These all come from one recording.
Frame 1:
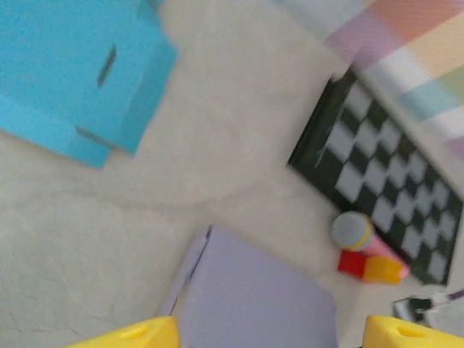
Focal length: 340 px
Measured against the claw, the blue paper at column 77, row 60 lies left.
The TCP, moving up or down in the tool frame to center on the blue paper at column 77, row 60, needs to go 2.3in up.
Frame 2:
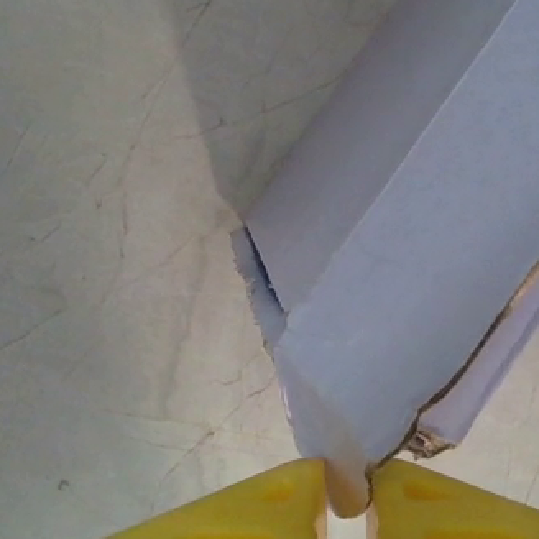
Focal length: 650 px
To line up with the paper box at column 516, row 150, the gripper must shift right.
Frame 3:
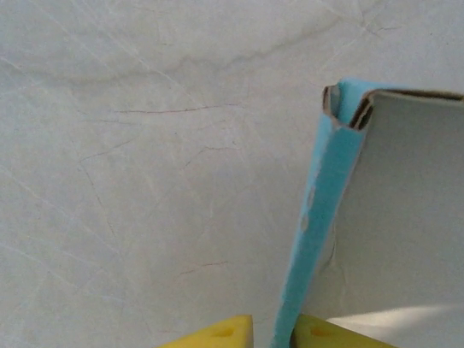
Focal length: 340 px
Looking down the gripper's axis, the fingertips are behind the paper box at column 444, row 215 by 2.0in.
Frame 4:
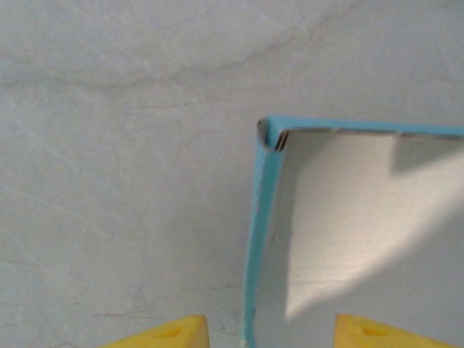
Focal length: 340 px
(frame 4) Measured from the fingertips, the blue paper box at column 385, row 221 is 4.2in away.
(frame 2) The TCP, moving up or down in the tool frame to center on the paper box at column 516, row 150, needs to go 1.7in up.
